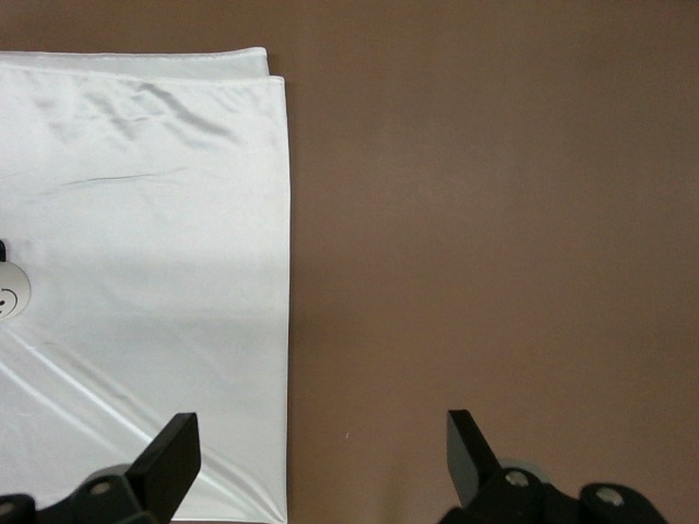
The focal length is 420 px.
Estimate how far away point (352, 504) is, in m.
0.669
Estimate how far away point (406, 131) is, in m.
0.600
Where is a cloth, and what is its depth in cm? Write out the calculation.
Position in the image: (144, 164)
Edge pixels: (32, 285), (287, 285)
Size in the image = 287 − 32 = 255 px
Physical size ≈ 37.5 cm
Depth = focal length × physical size / size in the image = 420 × 37.5 / 255 = 61.8 cm
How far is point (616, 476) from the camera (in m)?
0.670
